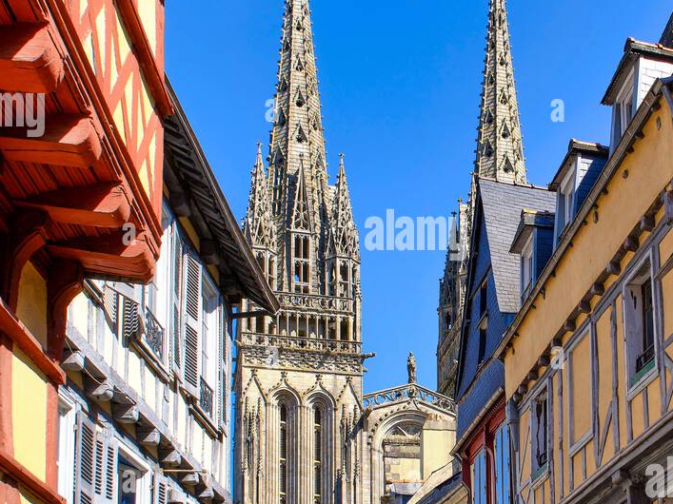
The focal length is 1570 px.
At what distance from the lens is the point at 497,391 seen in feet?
79.9

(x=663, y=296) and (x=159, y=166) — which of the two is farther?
(x=663, y=296)

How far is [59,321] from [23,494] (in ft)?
6.03

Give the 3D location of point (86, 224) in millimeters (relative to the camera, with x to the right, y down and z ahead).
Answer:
(-1851, -200, 11739)

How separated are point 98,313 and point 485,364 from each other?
11953mm

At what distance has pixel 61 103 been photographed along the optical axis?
32.3ft

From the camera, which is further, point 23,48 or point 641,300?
point 641,300

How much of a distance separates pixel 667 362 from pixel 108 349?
558 centimetres

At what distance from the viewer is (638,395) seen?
1640 cm

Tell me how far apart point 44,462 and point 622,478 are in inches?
275

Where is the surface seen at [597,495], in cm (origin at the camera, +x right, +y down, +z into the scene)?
(299, 280, 1783)

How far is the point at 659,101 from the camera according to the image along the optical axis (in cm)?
1581

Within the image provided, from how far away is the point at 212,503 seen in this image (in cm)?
2192

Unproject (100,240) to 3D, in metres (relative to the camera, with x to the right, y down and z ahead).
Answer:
(-1.85, -0.09, 12.46)

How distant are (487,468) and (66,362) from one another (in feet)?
40.8

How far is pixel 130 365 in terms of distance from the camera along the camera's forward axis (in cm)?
1677

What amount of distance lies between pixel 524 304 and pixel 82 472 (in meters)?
8.84

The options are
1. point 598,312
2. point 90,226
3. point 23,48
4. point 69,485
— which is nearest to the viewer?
point 23,48

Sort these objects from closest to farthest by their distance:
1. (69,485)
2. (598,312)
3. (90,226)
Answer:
1. (90,226)
2. (69,485)
3. (598,312)

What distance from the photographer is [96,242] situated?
40.8ft

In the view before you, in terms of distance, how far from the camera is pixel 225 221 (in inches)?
795

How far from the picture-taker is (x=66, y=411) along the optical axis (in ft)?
47.8
